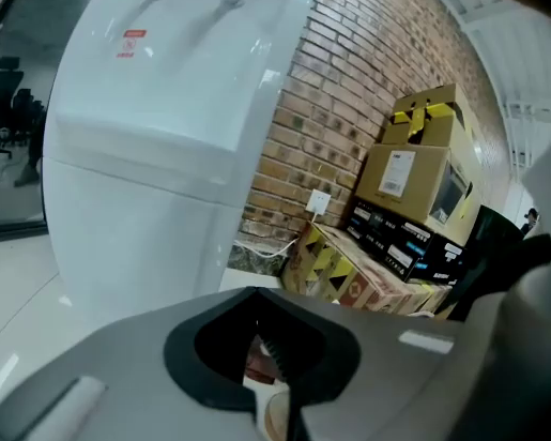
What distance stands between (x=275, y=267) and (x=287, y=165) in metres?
0.426

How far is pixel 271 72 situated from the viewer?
0.124 meters

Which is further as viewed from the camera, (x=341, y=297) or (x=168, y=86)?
(x=341, y=297)

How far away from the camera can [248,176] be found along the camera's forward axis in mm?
163

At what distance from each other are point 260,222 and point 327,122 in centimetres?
45.9

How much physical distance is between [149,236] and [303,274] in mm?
499

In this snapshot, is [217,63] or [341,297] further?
[341,297]

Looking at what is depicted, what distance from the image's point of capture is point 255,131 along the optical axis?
0.145 m

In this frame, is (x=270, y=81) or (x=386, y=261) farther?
(x=386, y=261)

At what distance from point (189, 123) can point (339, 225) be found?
0.693 m

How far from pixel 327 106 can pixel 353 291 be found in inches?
23.71

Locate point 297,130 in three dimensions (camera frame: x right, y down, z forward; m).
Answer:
(0.086, -0.318, 0.522)

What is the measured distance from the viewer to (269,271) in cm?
69.8

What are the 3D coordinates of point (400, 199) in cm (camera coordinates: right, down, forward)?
(39.4, -5.8, 44.8)

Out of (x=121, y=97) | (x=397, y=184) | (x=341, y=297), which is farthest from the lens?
(x=397, y=184)

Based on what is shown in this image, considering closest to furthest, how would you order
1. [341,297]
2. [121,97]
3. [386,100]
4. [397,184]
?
[121,97] < [341,297] < [397,184] < [386,100]

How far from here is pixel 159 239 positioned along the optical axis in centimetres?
18.7

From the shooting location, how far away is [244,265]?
664 mm

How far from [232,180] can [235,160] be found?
0.022 m

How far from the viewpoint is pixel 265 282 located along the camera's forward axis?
2.188 ft

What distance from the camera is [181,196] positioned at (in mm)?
169

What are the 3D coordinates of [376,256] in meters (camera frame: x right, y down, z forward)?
(0.347, 0.126, 0.519)

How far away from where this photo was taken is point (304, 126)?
1.714 feet
